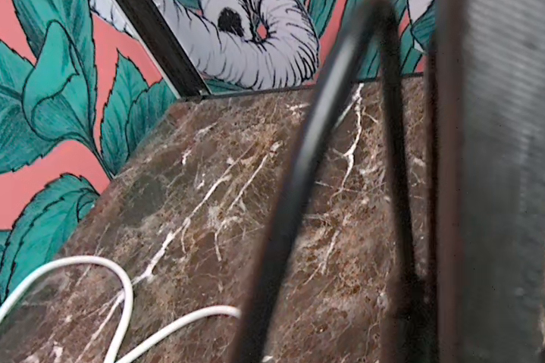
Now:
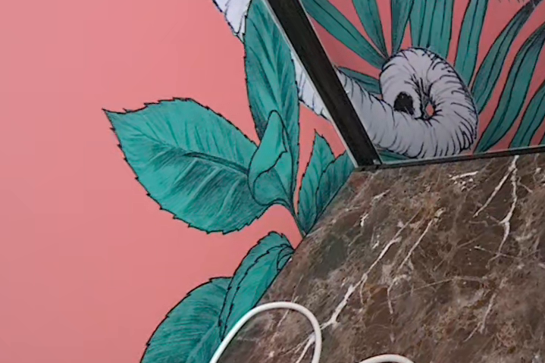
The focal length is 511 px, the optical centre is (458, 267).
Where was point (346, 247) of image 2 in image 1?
[163, 189]
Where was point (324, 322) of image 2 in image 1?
[137, 276]
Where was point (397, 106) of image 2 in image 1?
[222, 25]
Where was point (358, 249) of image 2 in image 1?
[178, 191]
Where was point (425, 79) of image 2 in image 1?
out of view
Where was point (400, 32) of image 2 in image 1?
out of view
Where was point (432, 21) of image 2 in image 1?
out of view
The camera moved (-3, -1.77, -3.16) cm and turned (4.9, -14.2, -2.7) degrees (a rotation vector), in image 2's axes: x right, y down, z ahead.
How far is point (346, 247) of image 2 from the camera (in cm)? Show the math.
Match in image 1: (163, 189)
Lens distortion: small
Corrected for the turn = (163, 189) rotated by (-4.9, 14.2, 2.7) degrees = (318, 229)
Parallax in x = 318 − 346 = -28 px
Pixels from centre = 318 − 458 = -140 px
Depth = (focal length × move right − pixels from centre × move ahead) / parallax = (511 × (-3) − (-140) × (-3.16)) / (-28) = (-1533 − 442.4) / (-28) = -1975.4 / (-28) = 70.5 cm
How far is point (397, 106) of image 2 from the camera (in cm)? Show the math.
Match in image 1: (222, 25)
Lens distortion: small, but non-square pixels can throw off triangulation
Estimated depth ≈ 82.7 cm
